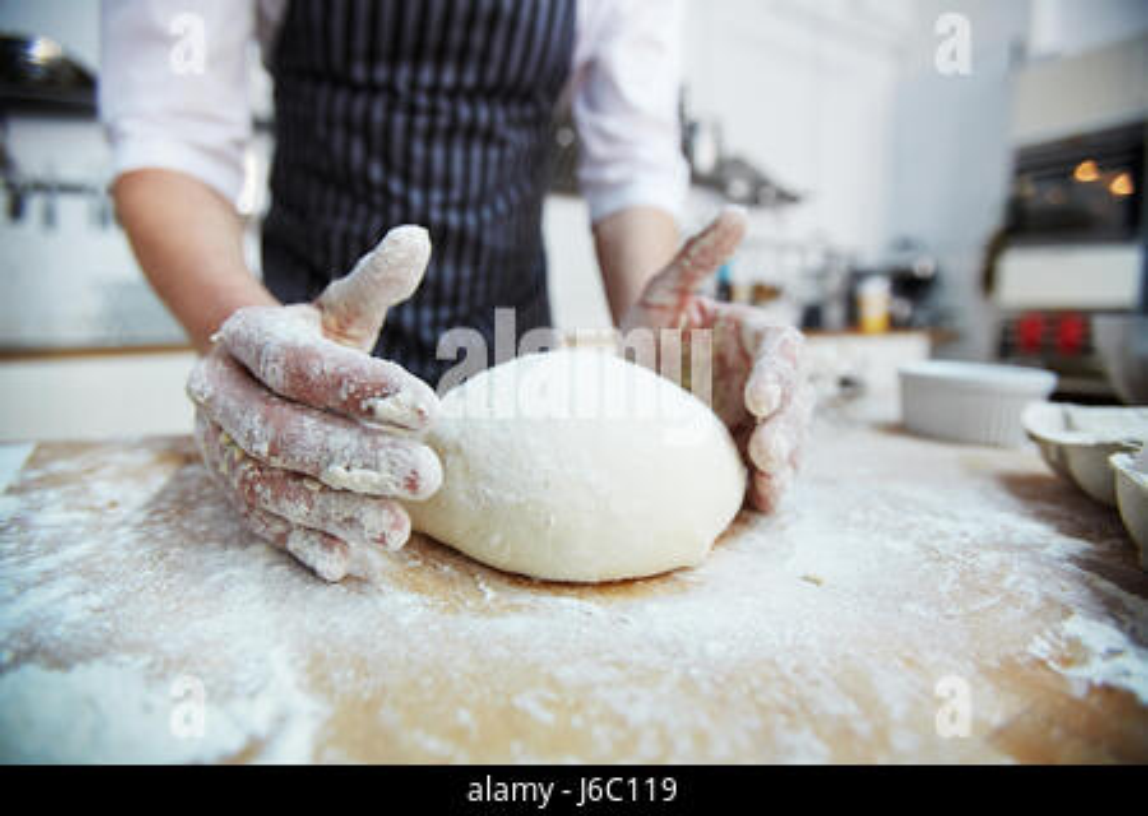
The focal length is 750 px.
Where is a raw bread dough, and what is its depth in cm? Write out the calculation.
Pixel: (580, 470)
Edge pixels: (442, 462), (743, 480)
Size in the image = √((743 − 442)² + (480 − 462)²) = 302 px
Real size ≈ 16.7 cm
Depth = focal length × real size ÷ size in the image = 750 × 16.7 ÷ 302 = 41.5 cm
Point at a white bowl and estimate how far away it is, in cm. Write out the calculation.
Pixel: (970, 399)
Edge pixels: (901, 399), (1049, 393)
Size in the image = √((1049 − 901)² + (399 − 393)²) = 148 px
Real size ≈ 12.8 cm
Depth = focal length × real size ÷ size in the image = 750 × 12.8 ÷ 148 = 64.9 cm
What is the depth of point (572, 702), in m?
0.303
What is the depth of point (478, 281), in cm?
69.4
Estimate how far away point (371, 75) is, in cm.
61.5
